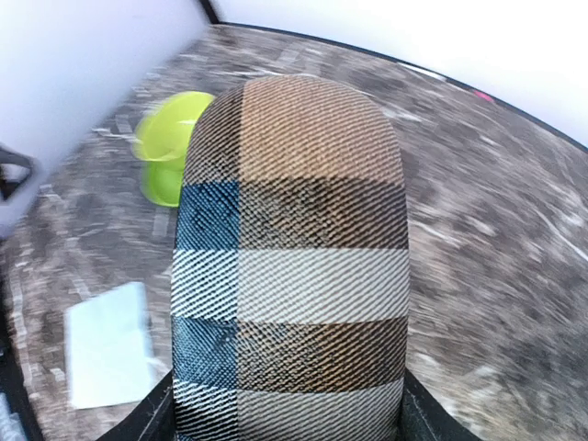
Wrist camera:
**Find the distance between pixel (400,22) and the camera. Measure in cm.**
35 cm.

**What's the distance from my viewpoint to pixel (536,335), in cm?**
20 cm.

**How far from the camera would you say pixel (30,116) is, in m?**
0.46 m.

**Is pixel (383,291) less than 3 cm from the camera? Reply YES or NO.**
NO.

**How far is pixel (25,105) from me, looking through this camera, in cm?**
44 cm.

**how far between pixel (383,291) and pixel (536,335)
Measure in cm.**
24 cm.

